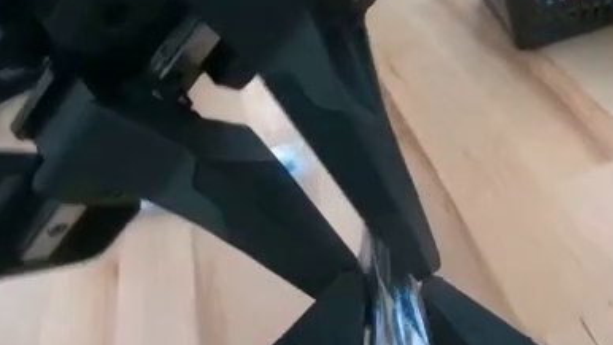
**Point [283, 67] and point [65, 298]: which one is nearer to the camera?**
Point [283, 67].

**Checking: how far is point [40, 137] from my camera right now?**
12.1 centimetres.

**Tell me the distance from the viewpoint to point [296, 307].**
23.8 centimetres.

